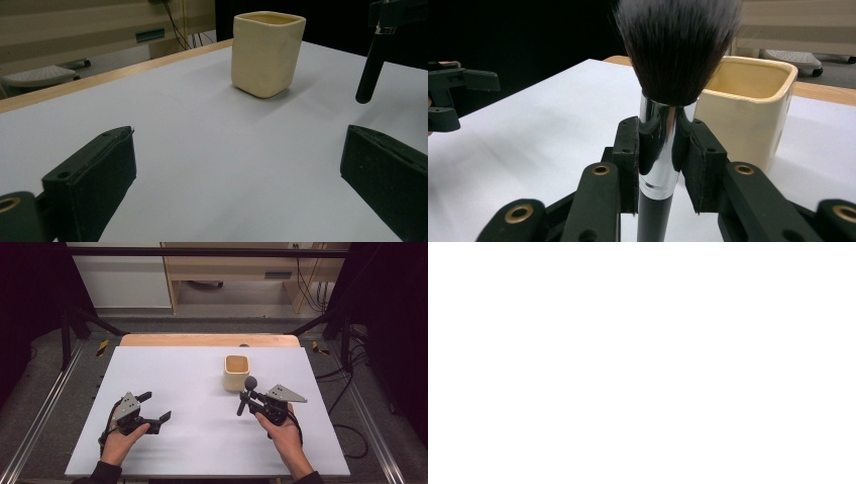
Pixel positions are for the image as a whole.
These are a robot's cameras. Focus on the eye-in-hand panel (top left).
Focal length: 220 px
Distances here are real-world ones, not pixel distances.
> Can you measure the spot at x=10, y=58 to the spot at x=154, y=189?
51.0 inches.
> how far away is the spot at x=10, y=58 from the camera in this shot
40.9 inches.
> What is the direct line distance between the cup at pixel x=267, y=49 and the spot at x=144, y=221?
9.4 inches.
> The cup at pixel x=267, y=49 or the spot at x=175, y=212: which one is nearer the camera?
The spot at x=175, y=212.
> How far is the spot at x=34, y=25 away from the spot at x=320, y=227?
54.4 inches.
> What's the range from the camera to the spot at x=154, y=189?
7.8 inches.
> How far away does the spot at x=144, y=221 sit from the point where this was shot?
6.8 inches.
